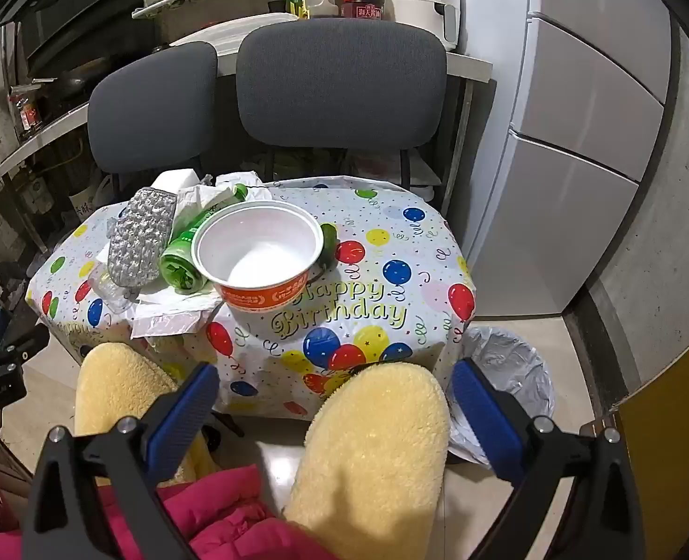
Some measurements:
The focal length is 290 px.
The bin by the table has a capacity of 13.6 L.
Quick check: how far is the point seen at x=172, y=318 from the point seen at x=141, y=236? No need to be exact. Around 114 mm.
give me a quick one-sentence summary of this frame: A gripper with blue pads faces a small table with a party-print cover, holding a tub, a green bottle and some crumpled wrappers, with grey chairs behind and a fridge to the right.
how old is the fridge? Can't tell from the photo.
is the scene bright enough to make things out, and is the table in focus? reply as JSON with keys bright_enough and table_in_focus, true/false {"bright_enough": true, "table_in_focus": true}
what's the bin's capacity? 13.6 L
